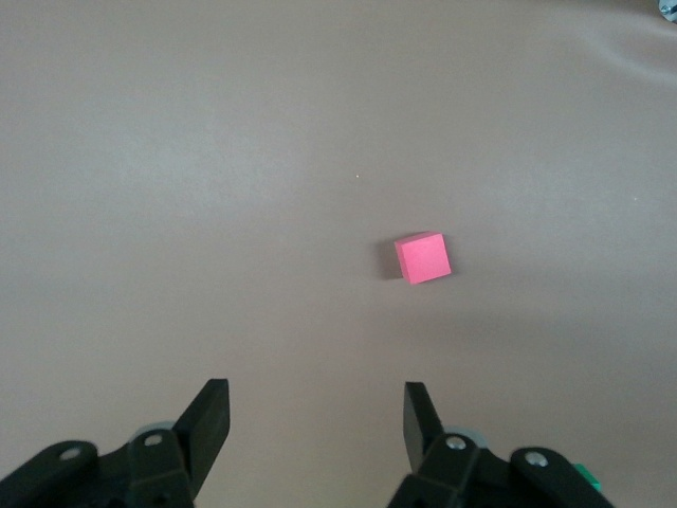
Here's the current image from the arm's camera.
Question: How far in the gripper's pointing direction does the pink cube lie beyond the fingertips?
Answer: 41.6 centimetres.

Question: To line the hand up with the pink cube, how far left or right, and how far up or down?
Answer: 12.1 centimetres to the right; 3.3 centimetres up.

